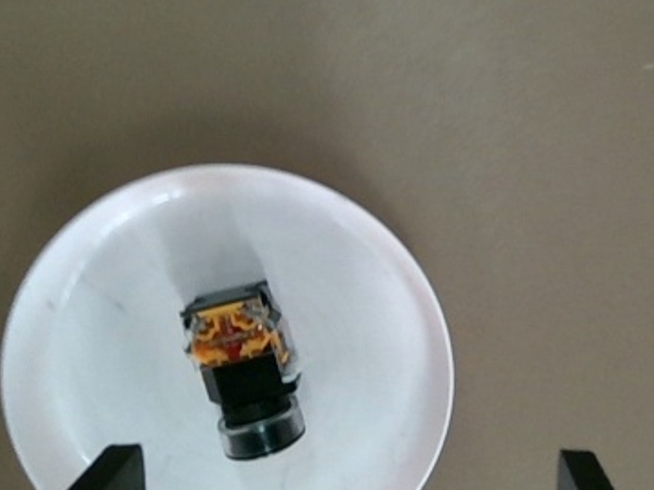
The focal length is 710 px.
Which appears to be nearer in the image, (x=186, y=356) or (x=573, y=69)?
(x=573, y=69)

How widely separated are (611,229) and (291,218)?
14.1cm

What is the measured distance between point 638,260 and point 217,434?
203 millimetres

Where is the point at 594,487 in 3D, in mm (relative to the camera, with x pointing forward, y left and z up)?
(127, -49, -45)

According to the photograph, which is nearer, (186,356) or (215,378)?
(215,378)

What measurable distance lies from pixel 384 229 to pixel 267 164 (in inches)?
2.28

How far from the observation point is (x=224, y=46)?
0.29m

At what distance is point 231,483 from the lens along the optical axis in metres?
0.33

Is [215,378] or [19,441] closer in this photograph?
[215,378]

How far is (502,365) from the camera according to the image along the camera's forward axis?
1.035 ft

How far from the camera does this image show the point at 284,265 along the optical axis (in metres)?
0.30

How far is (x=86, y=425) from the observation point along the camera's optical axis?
0.32 meters

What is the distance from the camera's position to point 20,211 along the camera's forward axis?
307 mm

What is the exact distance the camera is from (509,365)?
315mm

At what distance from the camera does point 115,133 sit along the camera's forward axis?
0.982ft

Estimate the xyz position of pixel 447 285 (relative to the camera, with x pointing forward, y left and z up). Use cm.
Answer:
(30.9, -5.4, -1.8)

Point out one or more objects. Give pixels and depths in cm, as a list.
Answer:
- plate (356, 300): 30.4 cm
- switch (242, 365): 28.6 cm

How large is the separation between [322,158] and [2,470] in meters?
0.20
